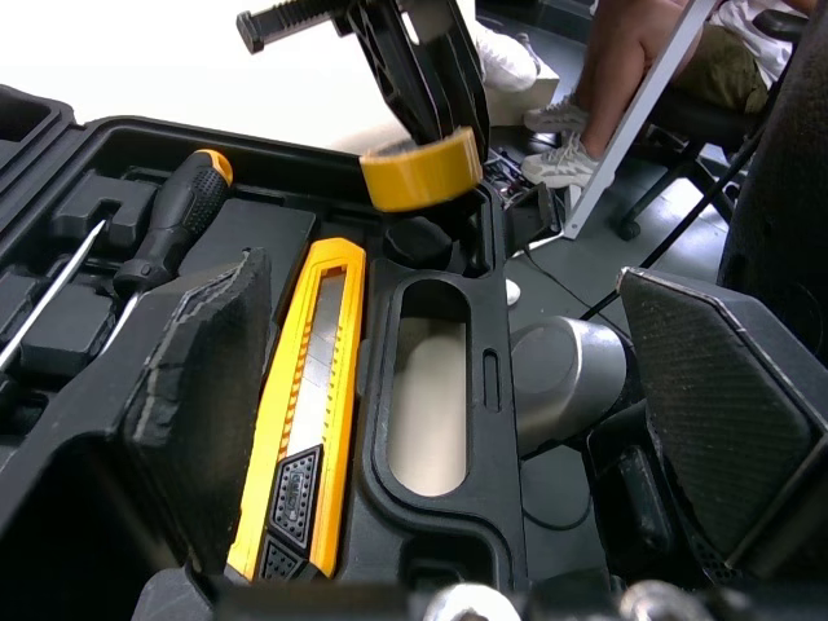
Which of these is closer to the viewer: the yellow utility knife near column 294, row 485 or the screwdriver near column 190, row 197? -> the yellow utility knife
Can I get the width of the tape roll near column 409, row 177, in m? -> 0.022 m
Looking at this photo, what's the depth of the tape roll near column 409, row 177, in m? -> 0.182 m
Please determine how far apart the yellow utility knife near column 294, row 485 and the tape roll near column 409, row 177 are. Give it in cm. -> 10.9 cm
